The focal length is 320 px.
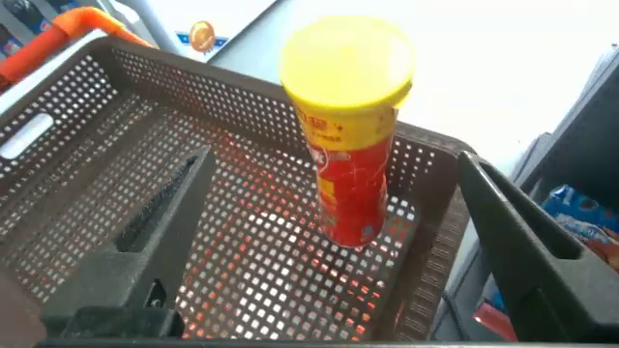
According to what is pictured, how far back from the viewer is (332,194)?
0.235m

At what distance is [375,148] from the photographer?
0.607 feet

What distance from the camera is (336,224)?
0.279 m

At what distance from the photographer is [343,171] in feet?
0.660

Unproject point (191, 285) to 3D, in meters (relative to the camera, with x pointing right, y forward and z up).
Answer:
(-0.129, 0.343, -0.117)

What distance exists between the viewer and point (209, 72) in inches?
15.51

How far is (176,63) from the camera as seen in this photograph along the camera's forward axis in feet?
1.367

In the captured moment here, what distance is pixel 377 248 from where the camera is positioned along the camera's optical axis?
1.086 ft

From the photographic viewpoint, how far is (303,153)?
395 millimetres

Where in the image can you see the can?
(353, 144)
